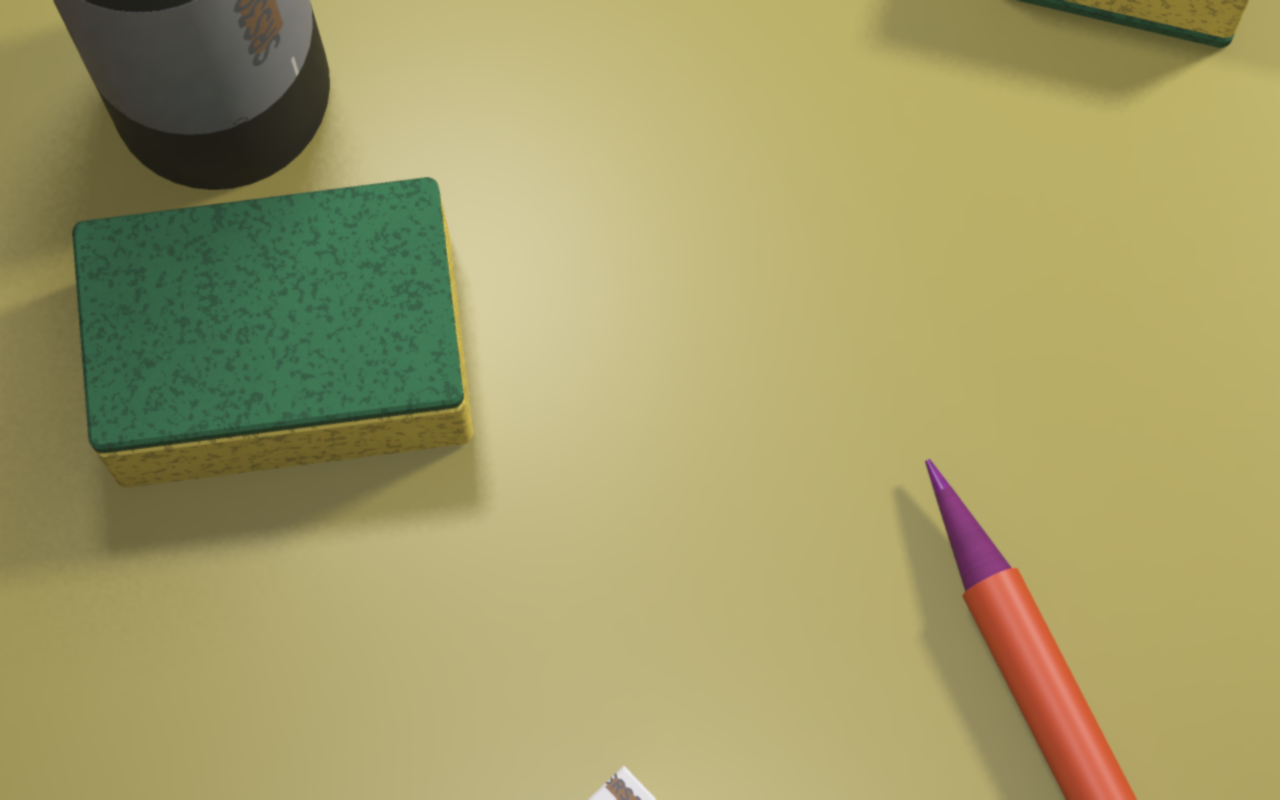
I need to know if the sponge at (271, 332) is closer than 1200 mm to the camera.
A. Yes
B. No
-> A.
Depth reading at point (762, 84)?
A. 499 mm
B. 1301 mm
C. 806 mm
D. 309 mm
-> C.
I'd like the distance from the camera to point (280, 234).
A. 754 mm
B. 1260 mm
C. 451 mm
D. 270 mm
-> A.
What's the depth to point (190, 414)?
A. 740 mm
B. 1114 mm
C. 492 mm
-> A.
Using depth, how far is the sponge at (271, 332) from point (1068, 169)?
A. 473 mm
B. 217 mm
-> B.
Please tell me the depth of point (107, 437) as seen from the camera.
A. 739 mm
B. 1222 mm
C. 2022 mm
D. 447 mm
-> A.
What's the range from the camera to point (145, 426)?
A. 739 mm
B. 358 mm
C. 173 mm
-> A.
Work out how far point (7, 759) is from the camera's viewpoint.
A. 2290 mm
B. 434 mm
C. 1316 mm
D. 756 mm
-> D.
